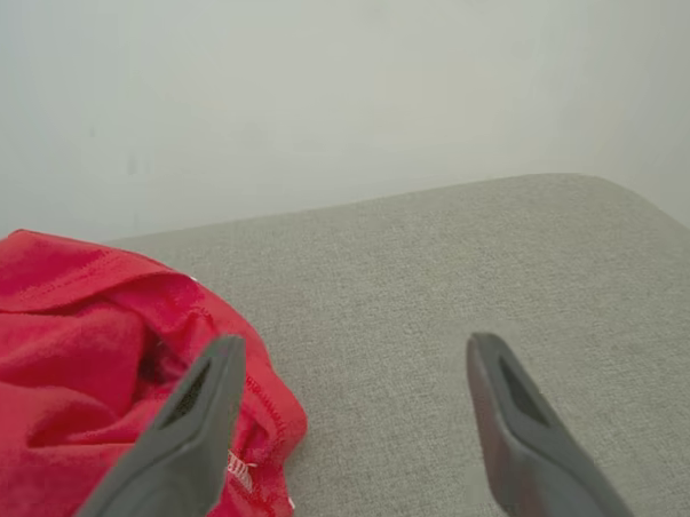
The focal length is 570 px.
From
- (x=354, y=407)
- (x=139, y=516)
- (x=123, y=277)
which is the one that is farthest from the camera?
(x=354, y=407)

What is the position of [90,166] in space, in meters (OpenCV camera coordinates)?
(-0.248, -0.089, 0.564)

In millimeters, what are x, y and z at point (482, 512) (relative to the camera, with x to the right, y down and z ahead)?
(56, 104, 220)

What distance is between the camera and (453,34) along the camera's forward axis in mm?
559

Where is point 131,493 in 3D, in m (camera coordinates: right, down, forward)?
(-0.028, 0.031, 0.073)

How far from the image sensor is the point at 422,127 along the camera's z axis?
0.602 m

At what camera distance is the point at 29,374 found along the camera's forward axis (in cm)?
19.6

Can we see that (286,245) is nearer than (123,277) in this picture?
No

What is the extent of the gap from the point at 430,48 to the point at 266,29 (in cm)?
16.0

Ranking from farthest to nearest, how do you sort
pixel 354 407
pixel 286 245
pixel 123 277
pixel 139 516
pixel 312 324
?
1. pixel 286 245
2. pixel 312 324
3. pixel 354 407
4. pixel 123 277
5. pixel 139 516

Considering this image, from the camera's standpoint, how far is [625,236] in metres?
0.394

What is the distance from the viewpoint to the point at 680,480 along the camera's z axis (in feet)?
0.747

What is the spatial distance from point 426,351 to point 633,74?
491 mm

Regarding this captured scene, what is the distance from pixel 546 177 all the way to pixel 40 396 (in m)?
0.443

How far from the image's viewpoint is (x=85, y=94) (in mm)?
530

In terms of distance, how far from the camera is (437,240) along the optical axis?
0.393 meters

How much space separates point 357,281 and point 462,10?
0.338 m

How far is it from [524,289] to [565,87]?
0.362m

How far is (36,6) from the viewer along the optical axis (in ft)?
1.598

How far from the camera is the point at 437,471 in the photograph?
9.27 inches

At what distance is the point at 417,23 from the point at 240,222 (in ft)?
0.869

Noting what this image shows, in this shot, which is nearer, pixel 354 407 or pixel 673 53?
pixel 354 407
